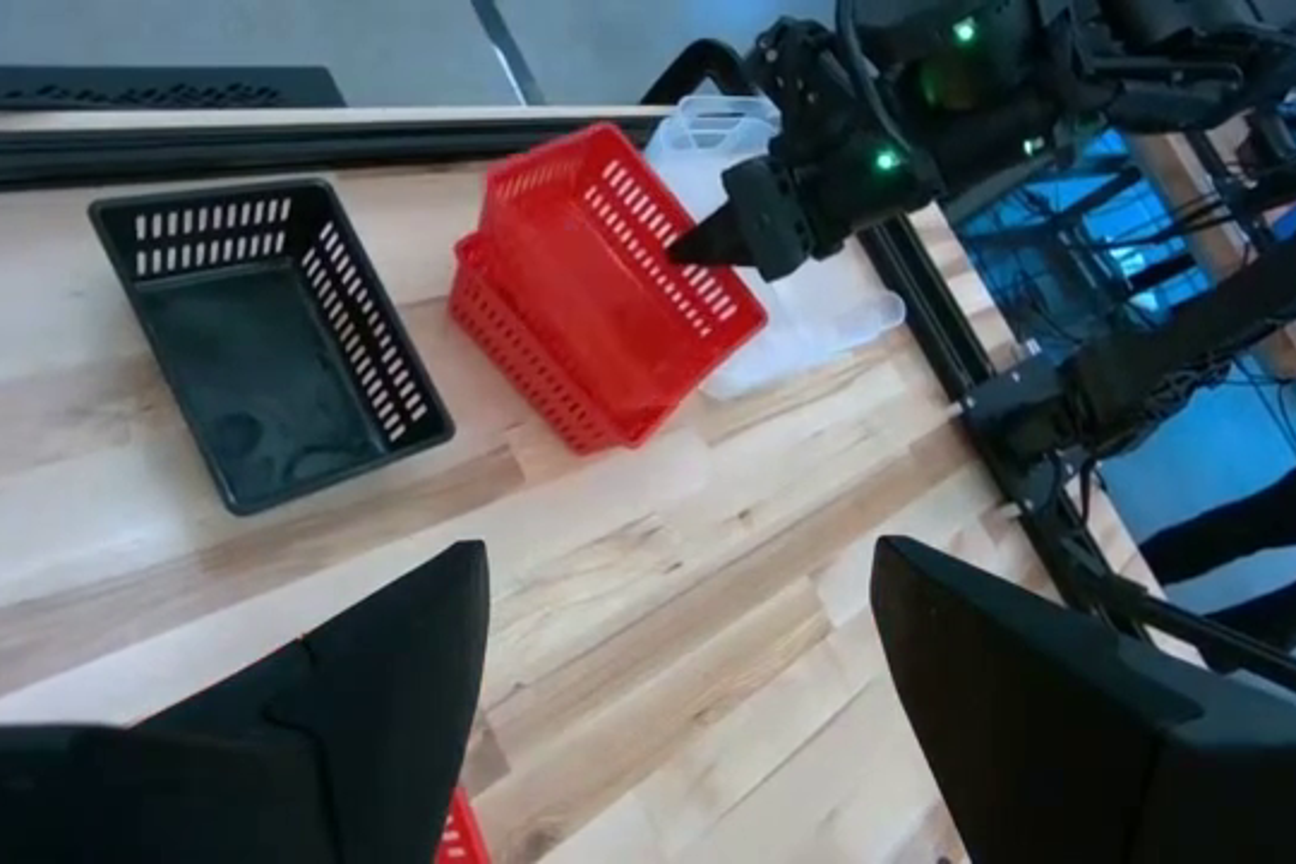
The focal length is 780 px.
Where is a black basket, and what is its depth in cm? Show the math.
Position in the image: (291, 363)
Edge pixels: (163, 373), (373, 272)
Span in pixels = sqrt((373 - 163)^2 + (373 - 272)^2) = 233 px
Physical span: about 11.3 cm
Distance from the camera = focal length * physical span / span in pixels = 780 * 11.3 / 233 = 37.8 cm
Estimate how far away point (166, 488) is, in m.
0.360
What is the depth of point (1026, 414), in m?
0.729
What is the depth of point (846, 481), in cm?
62.9
